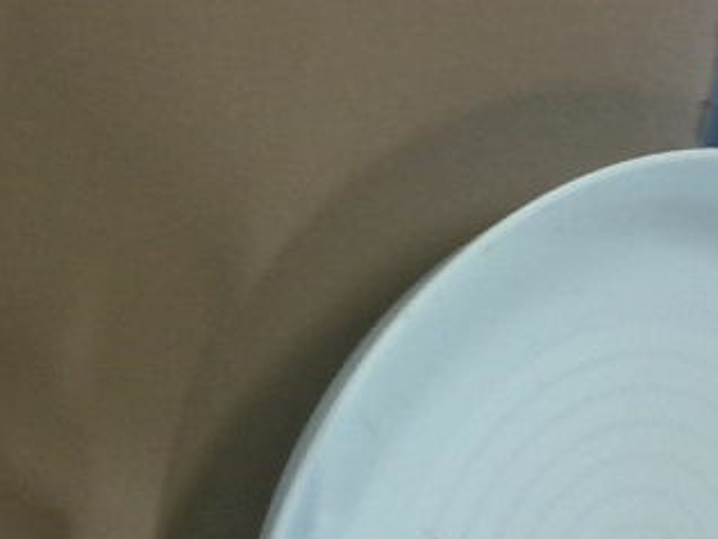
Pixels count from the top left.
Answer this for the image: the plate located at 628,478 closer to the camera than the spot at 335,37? no
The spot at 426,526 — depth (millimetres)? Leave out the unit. 200
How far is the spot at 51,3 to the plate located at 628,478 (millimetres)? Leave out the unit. 145
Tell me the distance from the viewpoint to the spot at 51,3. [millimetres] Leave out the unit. 159
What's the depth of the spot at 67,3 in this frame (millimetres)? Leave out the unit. 161
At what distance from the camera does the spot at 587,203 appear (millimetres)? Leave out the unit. 194
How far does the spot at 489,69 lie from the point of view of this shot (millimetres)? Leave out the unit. 198
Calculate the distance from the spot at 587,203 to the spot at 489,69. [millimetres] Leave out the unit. 31
